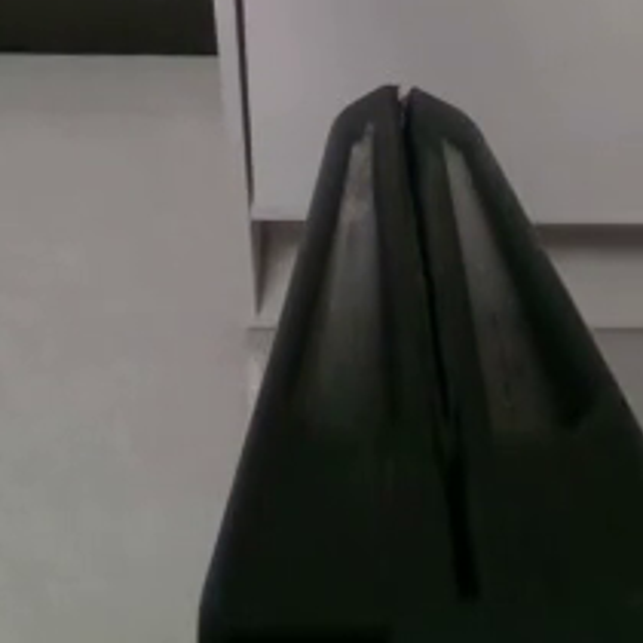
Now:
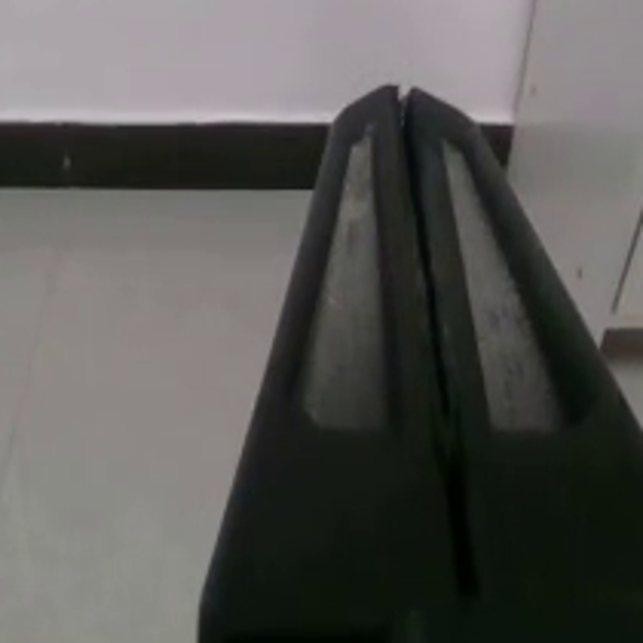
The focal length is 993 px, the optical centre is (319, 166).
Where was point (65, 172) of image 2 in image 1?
out of view
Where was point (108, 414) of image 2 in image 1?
out of view
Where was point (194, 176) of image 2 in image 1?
out of view
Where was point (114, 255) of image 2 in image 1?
out of view
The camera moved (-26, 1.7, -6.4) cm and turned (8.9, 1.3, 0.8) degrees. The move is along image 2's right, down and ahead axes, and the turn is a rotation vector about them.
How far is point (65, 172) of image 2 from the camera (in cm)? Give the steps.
Same point in image 1: out of view, so can't triangulate
Depth ~ 92.6 cm
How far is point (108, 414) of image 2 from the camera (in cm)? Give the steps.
Same point in image 1: out of view, so can't triangulate
Depth ~ 78.5 cm
